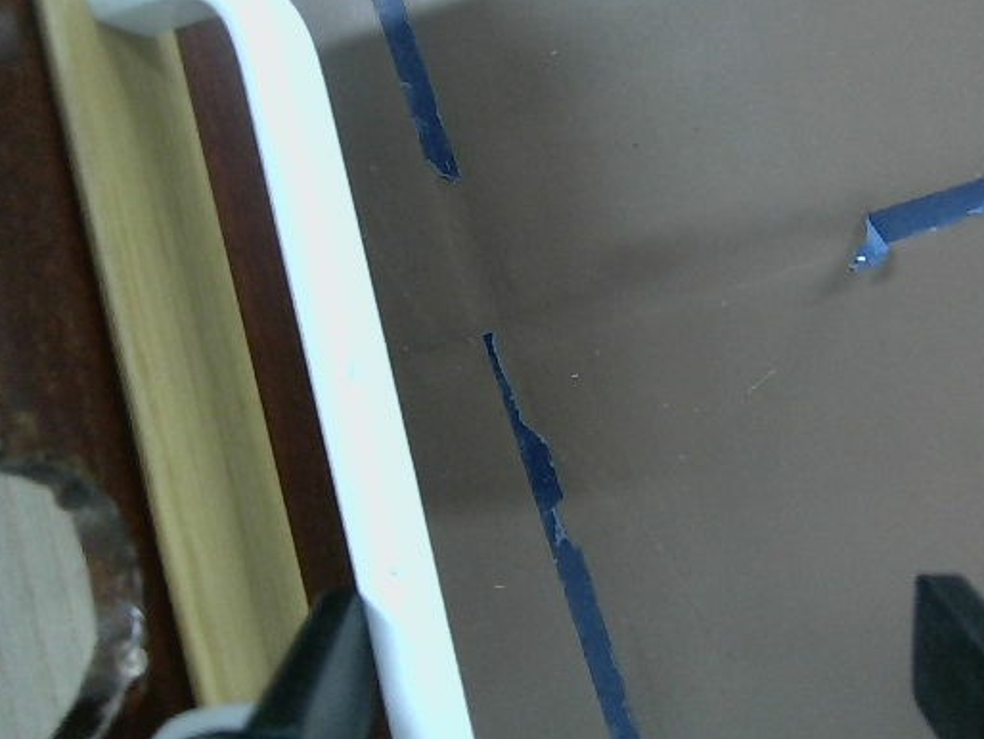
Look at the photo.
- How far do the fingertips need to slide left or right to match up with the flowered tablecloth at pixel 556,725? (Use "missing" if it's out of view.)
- missing
